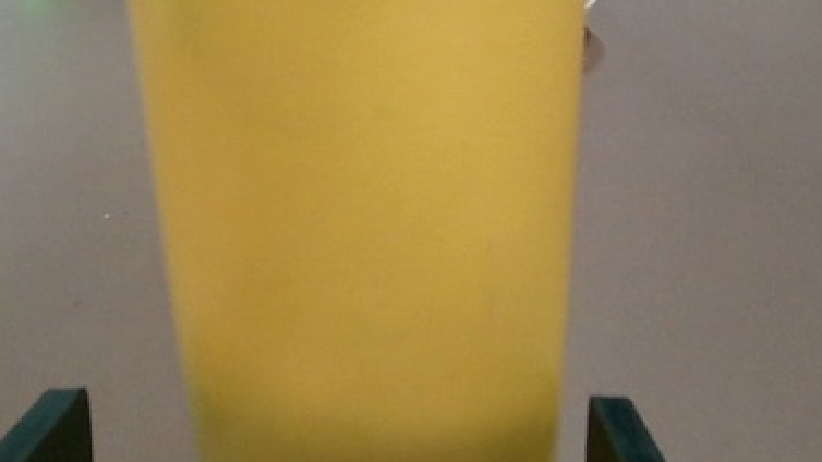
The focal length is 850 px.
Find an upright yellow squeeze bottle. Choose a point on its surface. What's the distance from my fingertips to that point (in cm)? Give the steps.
Where the fingertips would meet: pixel (346, 412), depth ~ 16.4 cm
Upright yellow squeeze bottle: pixel (352, 125), depth ~ 9.6 cm
Forward = object depth - fingertip depth = 9.6 - 16.4 = -6.8 cm
Right of the fingertips ~ 0.5 cm
Down from the fingertips ~ -5.8 cm
Total distance = sqrt(forward**2 + right**2 + down**2) = sqrt((-6.8)**2 + 0.5**2 + (-5.8)**2) = 9.0 cm
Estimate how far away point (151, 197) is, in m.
0.344
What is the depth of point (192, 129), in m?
0.103
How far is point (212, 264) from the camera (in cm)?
11.0
